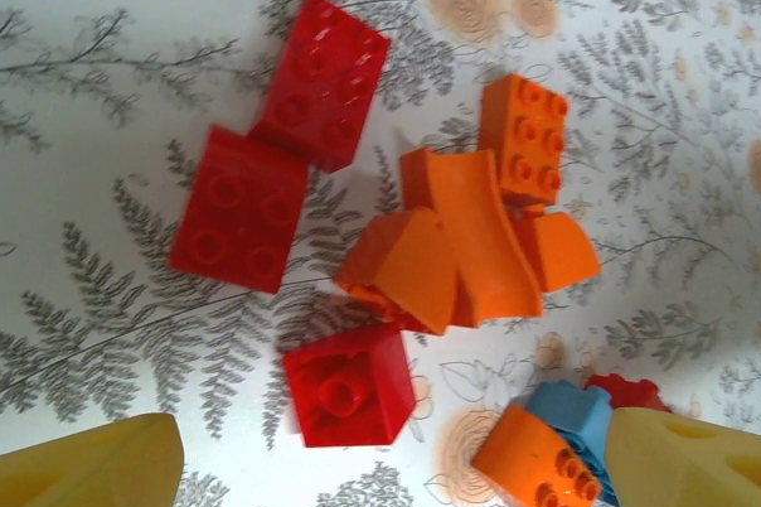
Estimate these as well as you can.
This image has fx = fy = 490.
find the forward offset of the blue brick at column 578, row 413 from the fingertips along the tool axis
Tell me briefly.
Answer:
The blue brick at column 578, row 413: 3.1 inches.
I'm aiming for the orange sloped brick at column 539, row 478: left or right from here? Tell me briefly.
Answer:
My answer: right.
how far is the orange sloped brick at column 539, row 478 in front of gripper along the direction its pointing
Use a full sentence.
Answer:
The orange sloped brick at column 539, row 478 is 2.6 inches ahead.
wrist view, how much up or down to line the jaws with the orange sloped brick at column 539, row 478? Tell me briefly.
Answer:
Nudge it 3.7 inches down.
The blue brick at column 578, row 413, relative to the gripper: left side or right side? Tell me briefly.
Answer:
That's right.
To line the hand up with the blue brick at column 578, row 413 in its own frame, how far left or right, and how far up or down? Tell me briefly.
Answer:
Move the gripper 3.0 inches right and 2.8 inches down.
